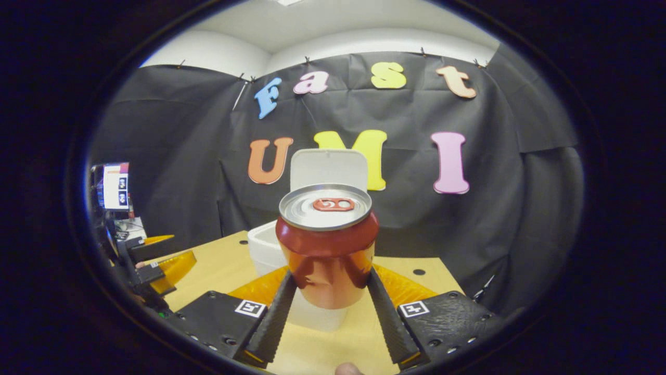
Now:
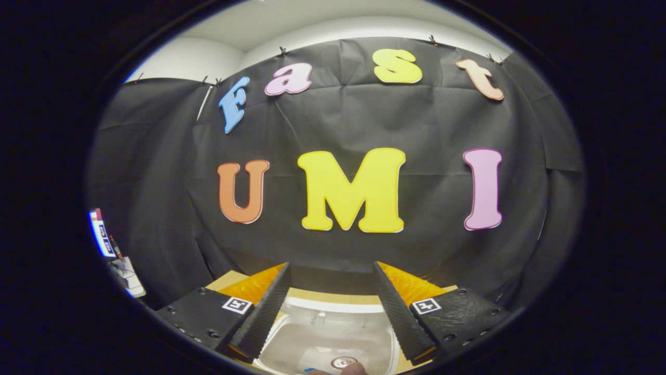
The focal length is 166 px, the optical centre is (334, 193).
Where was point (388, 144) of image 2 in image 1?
[376, 128]
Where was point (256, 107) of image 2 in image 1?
[286, 101]
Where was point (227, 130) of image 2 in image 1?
[261, 116]
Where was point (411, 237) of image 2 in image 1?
[391, 195]
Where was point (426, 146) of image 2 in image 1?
[403, 130]
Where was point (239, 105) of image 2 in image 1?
[273, 99]
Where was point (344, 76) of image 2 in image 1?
[350, 83]
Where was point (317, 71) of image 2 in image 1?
[332, 78]
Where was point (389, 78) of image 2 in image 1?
[381, 85]
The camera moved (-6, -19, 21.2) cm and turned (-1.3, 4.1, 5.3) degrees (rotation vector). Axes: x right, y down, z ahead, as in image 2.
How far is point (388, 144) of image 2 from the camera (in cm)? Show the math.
Match in image 1: (376, 128)
Lens distortion: too large to triangulate
Depth by eye ~ 48.1 cm
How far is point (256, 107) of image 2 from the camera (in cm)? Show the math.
Match in image 1: (286, 101)
Lens distortion: too large to triangulate
Depth by eye ~ 60.9 cm
